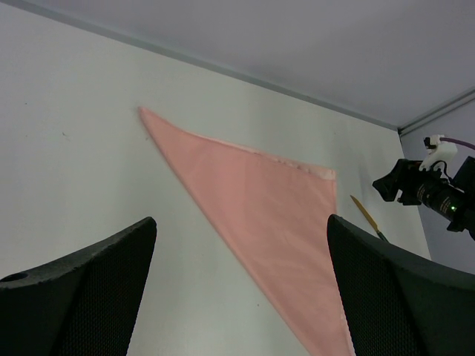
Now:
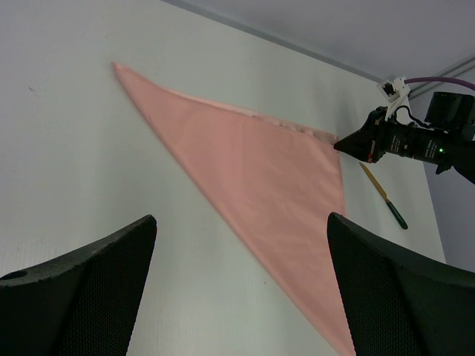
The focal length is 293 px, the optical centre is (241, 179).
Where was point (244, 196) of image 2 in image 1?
[244, 223]
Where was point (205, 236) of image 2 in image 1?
[208, 256]
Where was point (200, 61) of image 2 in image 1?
[211, 106]
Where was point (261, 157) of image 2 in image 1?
[261, 189]
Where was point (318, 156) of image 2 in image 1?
[314, 190]
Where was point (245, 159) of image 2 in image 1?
[246, 191]
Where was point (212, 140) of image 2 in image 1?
[218, 173]
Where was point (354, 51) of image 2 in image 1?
[349, 97]
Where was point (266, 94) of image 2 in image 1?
[268, 134]
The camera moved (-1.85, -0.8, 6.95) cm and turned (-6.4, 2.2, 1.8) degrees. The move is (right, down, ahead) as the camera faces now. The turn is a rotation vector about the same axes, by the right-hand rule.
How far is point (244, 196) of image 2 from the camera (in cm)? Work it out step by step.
Same point in image 1: (244, 223)
Lens distortion: small
With the camera's turn undone = (244, 223) rotated by (6.4, -2.2, -1.8) degrees = (234, 190)
Parallax in x = 234 - 244 = -10 px
Pixels from centre = 234 - 241 = -7 px
Depth = (focal length * move right - pixels from centre * move ahead) / parallax = (293 * (-1.85) - (-7) * 6.95) / (-10) = (-542.05 - (-48.65)) / (-10) = -493.4 / (-10) = 49.3 cm
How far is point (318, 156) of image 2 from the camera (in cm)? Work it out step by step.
Same point in image 1: (314, 190)
Lens distortion: small
With the camera's turn undone = (314, 190) rotated by (6.4, -2.2, -1.8) degrees = (302, 155)
Parallax in x = 302 - 318 = -16 px
Pixels from centre = 302 - 241 = 61 px
Depth = (focal length * move right - pixels from centre * move ahead) / parallax = (293 * (-1.85) - 61 * 6.95) / (-16) = (-542.05 - 423.95) / (-16) = -966 / (-16) = 60.4 cm
